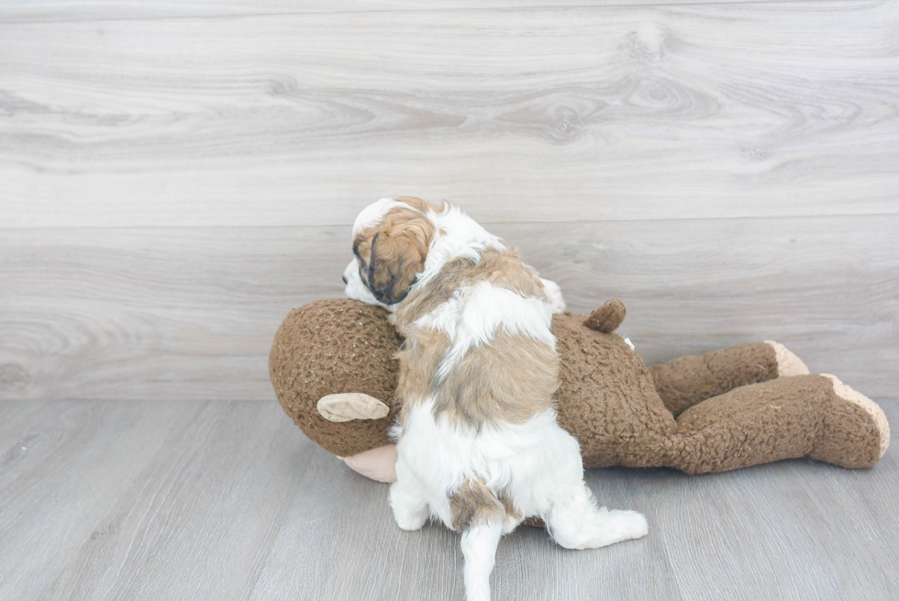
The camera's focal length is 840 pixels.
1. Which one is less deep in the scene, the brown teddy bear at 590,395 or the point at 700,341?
brown teddy bear at 590,395
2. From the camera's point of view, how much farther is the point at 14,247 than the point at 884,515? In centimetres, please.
19.3
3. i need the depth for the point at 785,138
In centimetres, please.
81.9
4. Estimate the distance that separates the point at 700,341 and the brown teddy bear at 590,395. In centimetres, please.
21.7
